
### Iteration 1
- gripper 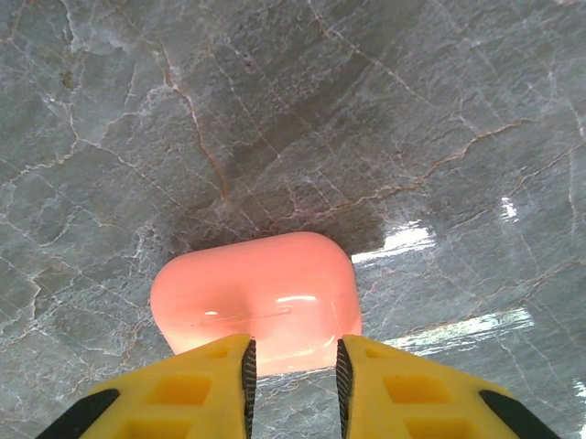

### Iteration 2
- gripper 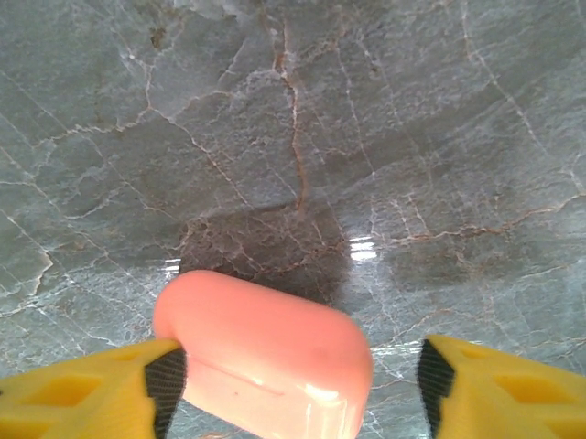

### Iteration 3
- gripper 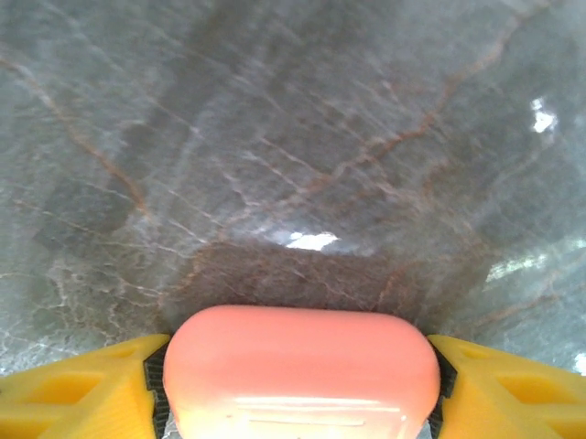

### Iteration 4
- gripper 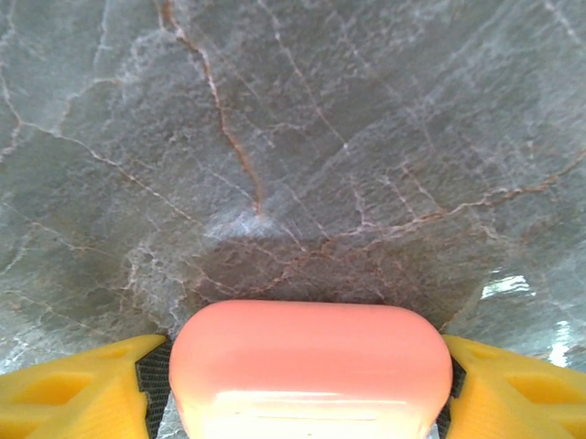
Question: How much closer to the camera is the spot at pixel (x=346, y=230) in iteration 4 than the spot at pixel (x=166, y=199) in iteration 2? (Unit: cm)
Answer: 2.2 centimetres

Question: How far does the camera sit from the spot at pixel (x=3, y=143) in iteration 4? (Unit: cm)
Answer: 6.3 centimetres

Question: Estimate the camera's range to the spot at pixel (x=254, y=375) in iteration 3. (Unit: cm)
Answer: 6.9 centimetres

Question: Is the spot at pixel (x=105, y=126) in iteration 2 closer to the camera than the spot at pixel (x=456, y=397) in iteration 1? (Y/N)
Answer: N

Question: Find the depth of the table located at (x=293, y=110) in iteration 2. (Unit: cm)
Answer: 8.3 centimetres

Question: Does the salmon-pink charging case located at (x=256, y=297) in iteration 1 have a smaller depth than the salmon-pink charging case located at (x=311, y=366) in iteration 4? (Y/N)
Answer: N

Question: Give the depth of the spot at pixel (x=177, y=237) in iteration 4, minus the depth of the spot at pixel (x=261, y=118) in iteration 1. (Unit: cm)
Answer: -2.0 centimetres

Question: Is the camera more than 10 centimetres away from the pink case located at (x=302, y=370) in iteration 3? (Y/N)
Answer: N

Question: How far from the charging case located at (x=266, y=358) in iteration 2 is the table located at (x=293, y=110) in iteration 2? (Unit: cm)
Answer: 5.8 centimetres

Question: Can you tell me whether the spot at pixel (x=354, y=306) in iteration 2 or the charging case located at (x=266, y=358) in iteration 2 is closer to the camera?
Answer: the charging case located at (x=266, y=358) in iteration 2

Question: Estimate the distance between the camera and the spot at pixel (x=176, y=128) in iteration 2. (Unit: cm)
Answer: 8.6 centimetres

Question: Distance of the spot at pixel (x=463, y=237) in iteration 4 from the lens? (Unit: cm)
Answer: 7.3 centimetres

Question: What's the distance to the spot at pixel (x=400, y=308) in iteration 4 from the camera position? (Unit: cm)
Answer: 7.9 centimetres

